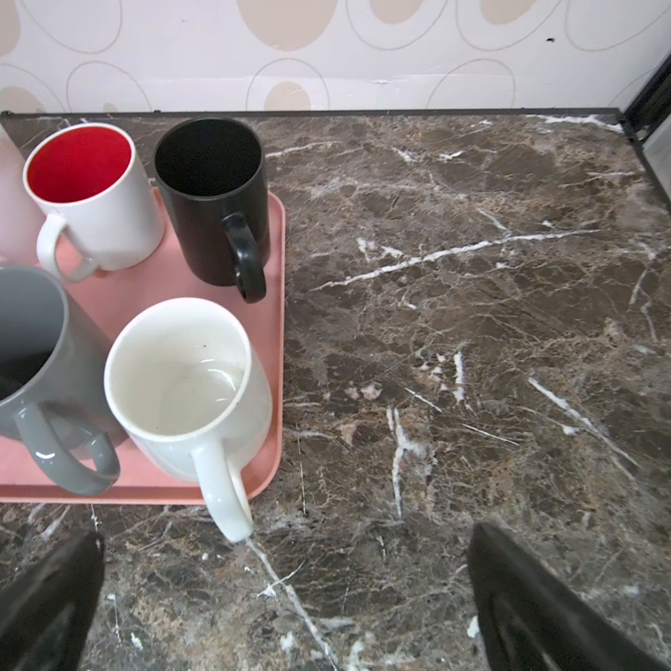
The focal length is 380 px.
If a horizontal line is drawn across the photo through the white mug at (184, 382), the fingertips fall below it.
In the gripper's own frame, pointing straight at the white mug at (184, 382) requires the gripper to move down.
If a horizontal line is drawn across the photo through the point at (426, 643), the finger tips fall above it.
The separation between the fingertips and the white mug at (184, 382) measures 8.4 inches.
